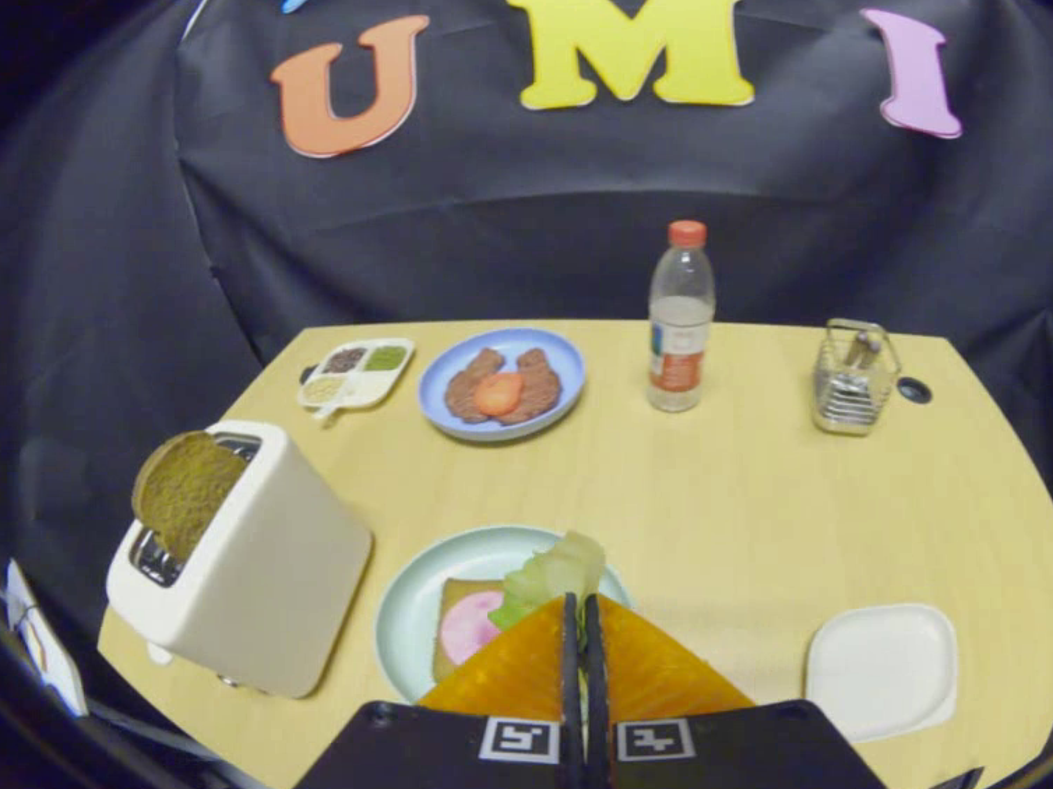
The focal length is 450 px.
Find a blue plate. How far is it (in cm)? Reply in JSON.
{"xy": [511, 338], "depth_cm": 61.1}
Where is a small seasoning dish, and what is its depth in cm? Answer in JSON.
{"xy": [349, 380], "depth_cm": 56.3}
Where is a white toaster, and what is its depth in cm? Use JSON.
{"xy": [245, 603], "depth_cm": 20.4}
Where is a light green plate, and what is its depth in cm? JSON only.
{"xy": [486, 552], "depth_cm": 36.0}
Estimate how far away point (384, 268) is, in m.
0.737
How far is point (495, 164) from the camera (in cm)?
61.1
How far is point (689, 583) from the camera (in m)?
0.335
